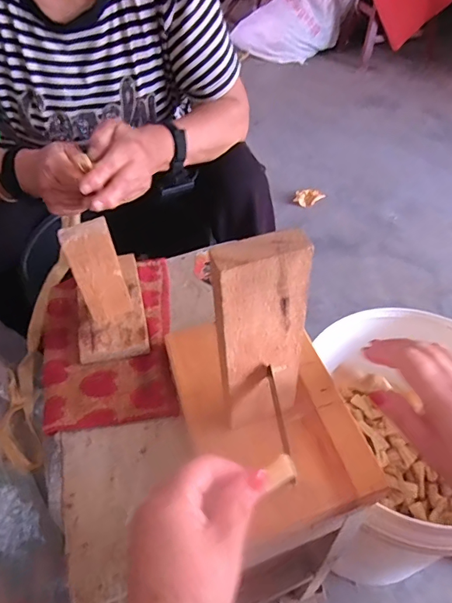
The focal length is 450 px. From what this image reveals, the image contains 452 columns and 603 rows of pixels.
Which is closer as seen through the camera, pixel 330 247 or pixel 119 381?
pixel 119 381

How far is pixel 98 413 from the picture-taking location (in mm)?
427

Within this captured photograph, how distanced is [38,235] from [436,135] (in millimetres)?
1399

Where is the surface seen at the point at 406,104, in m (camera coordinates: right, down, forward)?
(0.695, -0.758, 1.739)

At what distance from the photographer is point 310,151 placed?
1459 millimetres

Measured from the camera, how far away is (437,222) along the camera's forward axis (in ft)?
4.105

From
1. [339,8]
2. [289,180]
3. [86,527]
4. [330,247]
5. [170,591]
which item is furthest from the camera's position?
[339,8]

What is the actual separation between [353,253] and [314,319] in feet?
0.751

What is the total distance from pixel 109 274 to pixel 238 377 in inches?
7.30

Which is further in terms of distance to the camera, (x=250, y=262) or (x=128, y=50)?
(x=128, y=50)

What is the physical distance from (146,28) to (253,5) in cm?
188.3

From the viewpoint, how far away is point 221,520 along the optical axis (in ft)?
0.910

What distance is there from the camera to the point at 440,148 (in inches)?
59.07

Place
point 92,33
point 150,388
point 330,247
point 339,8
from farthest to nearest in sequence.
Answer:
point 339,8, point 330,247, point 92,33, point 150,388

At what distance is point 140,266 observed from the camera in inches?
22.33

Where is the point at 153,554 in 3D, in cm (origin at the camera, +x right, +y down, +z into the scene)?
(-4.2, 14.4, 25.8)

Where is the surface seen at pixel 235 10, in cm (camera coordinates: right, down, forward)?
(4.4, -140.9, 218.9)

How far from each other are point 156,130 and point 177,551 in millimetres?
497

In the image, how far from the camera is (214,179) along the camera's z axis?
27.99 inches

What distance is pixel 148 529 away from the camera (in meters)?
0.268

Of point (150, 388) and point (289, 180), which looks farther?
point (289, 180)

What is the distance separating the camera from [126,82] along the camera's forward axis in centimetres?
66.7

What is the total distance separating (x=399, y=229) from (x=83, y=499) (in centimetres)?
111.8
